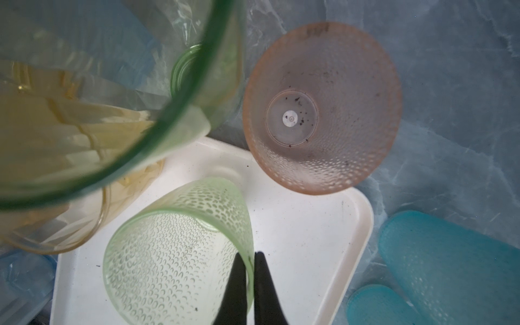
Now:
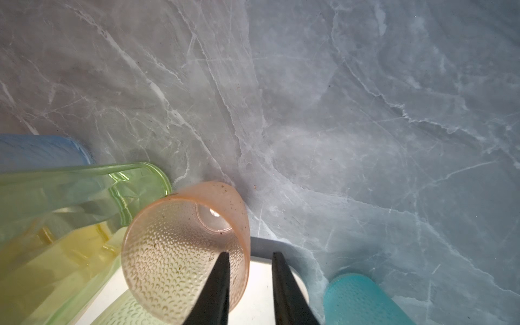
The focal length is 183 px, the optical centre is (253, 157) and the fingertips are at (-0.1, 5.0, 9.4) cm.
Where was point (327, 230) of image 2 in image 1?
[399, 162]
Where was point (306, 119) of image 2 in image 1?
[408, 32]
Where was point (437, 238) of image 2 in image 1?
[504, 185]
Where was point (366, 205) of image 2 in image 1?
[444, 141]
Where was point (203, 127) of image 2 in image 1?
[292, 20]
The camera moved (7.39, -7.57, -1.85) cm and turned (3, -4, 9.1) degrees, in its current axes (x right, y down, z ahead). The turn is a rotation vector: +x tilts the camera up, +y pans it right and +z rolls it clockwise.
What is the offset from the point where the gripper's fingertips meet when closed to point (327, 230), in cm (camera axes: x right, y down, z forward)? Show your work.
Same point in image 1: (399, 162)
Lens distortion: small
Corrected for the turn = (399, 162) rotated by (-3, 4, -9.1) degrees = (421, 147)
Shift in x = 421 − 327 = 94 px
Pixels from centre = 421 − 253 = 168 px
Depth = (focal length × move right − pixels from centre × move ahead) ÷ shift = (183 × 7.39 − 168 × (-1.85)) ÷ 94 = (1352.37 − (-310.8)) ÷ 94 = 1663.17 ÷ 94 = 17.7 cm
Right of the camera ≈ 7.1 cm
Down from the camera ≈ 6.7 cm
From the fingertips = (right, down, depth) − fingertips = (7.1, 6.7, 17.7) − (-0.1, 5.0, 9.4) = (7.2, 1.7, 8.3) cm
Between the fingers? no
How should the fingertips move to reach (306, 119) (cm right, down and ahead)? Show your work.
Same point in image 1: (408, 32)
Lens distortion: small
Corrected for the turn = (408, 32) rotated by (-3, 4, -9.1) degrees = (403, 15)
Shift in y = 15 − 119 = -104 px
Pixels from centre = 15 − 157 = -142 px
Depth = (focal length × move down − pixels from centre × move ahead) ÷ shift = (183 × (-7.57) − (-142) × (-1.85)) ÷ (-104) = (-1385.31 − 262.7) ÷ (-104) = -1648.01 ÷ (-104) = 15.8 cm
Right of the camera ≈ 4.6 cm
Down from the camera ≈ -3.1 cm
From the fingertips = (right, down, depth) − fingertips = (4.6, -3.1, 15.8) − (-0.1, 5.0, 9.4) = (4.7, -8.1, 6.4) cm
Between the fingers? no
